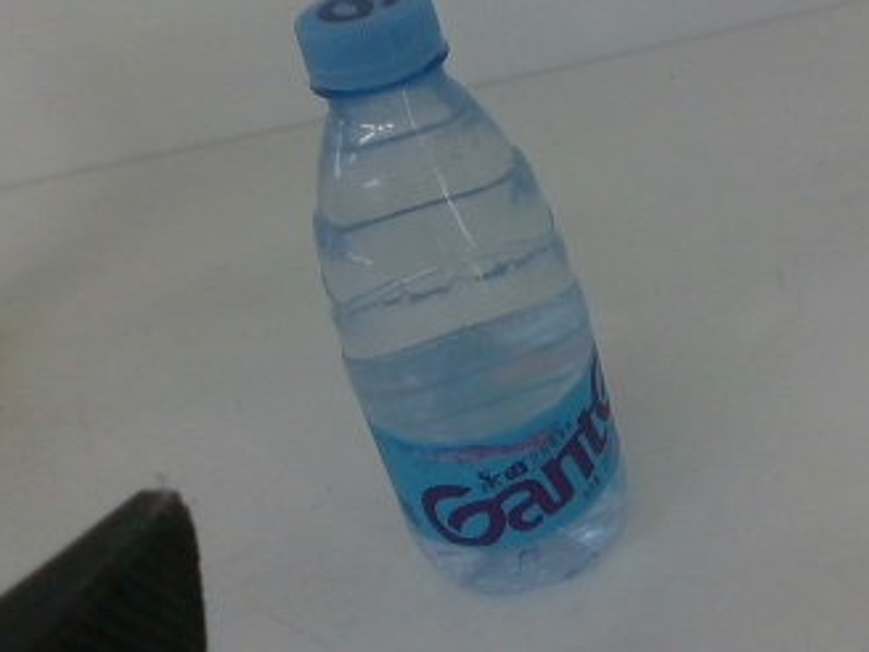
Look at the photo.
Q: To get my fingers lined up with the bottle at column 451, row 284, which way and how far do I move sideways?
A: left: 18 millimetres
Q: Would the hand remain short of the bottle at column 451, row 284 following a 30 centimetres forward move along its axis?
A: no
